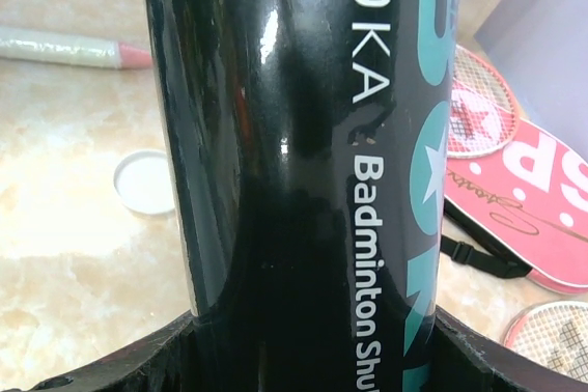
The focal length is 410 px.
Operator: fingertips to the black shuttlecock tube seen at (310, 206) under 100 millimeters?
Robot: yes
